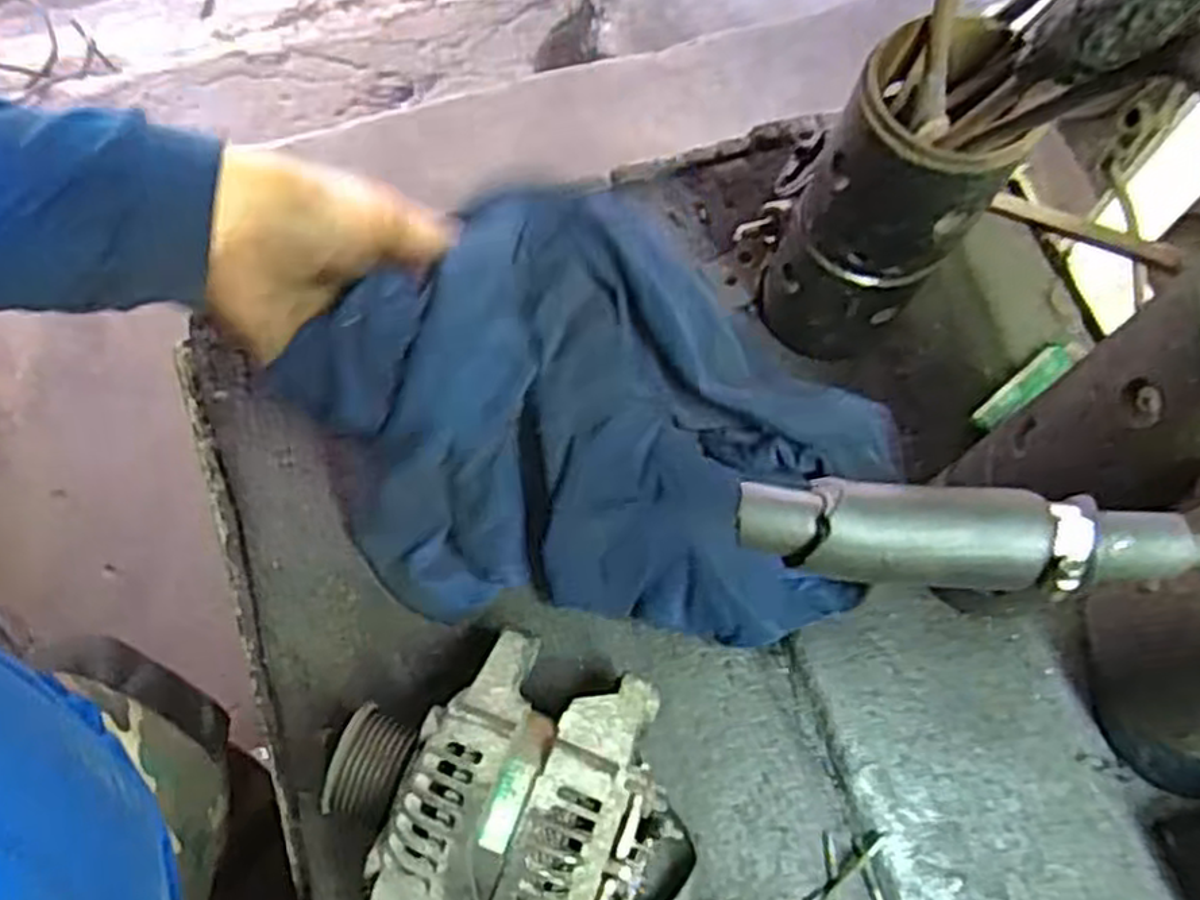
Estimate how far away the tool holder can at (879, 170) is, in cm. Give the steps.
Opposite edges: (1005, 31), (771, 333)
True size ≈ 19.6 cm
Apparent size = √((1005 − 771)² + (333 − 31)²) = 382 px
Focal length ≈ 920 px
Depth = focal length × true size / apparent size = 920 × 19.6 / 382 = 47.2 cm
